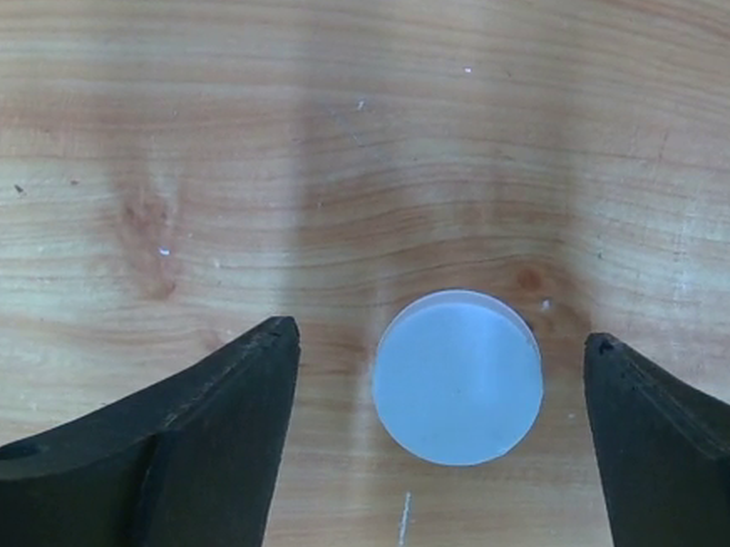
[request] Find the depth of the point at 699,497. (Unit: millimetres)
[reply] 80 millimetres
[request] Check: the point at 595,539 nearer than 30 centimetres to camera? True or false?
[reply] true
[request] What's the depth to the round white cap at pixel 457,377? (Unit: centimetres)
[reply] 14.5 centimetres
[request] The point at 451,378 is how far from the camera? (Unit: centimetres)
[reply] 14.6 centimetres
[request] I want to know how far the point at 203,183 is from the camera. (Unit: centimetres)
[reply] 15.9 centimetres
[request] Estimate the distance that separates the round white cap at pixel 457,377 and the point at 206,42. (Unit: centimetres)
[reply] 9.5 centimetres
